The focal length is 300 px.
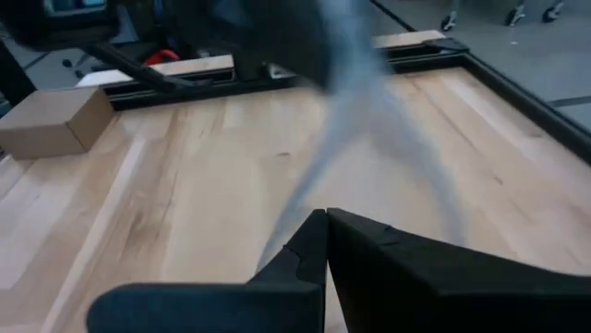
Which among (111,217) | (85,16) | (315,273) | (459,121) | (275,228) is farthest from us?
(459,121)

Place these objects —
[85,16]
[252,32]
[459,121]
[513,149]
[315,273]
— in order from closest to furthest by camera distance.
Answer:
1. [315,273]
2. [252,32]
3. [85,16]
4. [513,149]
5. [459,121]

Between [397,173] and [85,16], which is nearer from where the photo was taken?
[85,16]

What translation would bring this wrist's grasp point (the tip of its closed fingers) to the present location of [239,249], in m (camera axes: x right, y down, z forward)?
(-0.063, 0.056, 0.167)

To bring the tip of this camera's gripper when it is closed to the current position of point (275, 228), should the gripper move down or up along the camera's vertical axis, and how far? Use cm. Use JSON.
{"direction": "down", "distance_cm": 4.0}

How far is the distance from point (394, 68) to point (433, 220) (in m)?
0.318

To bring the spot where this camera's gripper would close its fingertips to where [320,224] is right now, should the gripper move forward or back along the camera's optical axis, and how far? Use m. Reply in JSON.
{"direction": "back", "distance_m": 0.019}

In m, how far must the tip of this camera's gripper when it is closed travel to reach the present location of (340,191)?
0.214

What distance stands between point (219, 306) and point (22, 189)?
0.468 m

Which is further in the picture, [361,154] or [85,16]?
[361,154]

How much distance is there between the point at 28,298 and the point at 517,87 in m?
0.610

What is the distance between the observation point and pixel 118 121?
47.1 centimetres

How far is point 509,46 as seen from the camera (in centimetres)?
225.2

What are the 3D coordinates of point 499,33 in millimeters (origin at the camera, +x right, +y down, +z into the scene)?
(1674, -1113, 2447)

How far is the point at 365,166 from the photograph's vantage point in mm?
346

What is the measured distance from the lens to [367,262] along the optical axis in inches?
2.69

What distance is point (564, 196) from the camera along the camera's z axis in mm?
291

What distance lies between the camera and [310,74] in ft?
0.229

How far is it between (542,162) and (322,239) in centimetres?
36.4

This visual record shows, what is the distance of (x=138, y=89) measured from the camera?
1.674 ft

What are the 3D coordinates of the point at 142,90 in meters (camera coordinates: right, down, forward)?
(-0.265, -0.134, 0.510)

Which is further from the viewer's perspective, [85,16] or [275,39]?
[85,16]

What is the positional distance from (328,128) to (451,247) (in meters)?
0.355

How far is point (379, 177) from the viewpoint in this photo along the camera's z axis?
1.086 ft

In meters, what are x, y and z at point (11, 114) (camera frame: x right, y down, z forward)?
(-0.393, -0.074, 0.407)

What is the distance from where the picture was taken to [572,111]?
1579 millimetres

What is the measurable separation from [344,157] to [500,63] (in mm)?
2290
